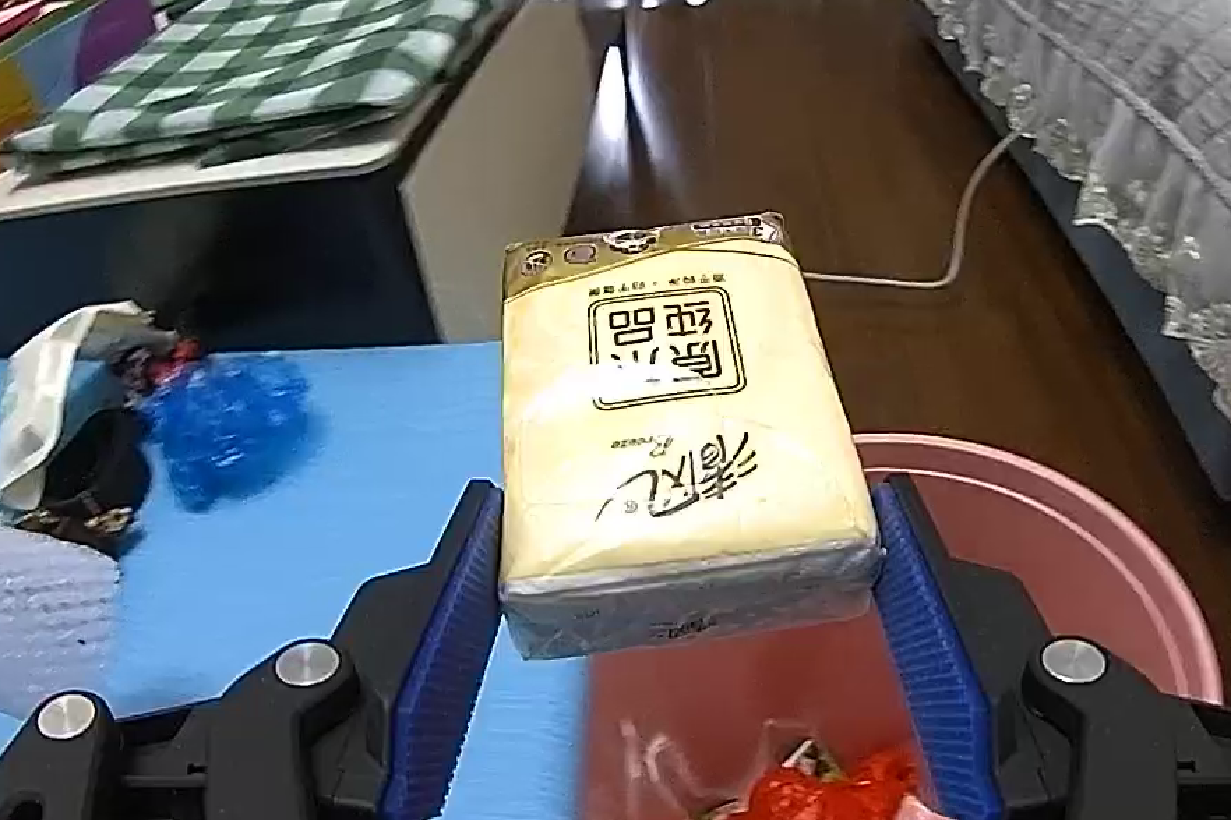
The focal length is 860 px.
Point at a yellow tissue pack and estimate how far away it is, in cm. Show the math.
Location: (690, 412)
Edge pixels: (504, 454), (842, 412)
Apparent size = sqrt((842 - 504)**2 + (454 - 412)**2) = 341 px
Real size ~ 5.0 cm
Distance = focal length * real size / apparent size = 860 * 5.0 / 341 = 12.6 cm
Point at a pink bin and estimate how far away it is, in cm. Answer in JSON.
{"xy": [1108, 537], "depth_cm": 32.1}
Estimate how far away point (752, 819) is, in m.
0.404
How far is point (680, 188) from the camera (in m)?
1.169
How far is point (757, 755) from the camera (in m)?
0.459
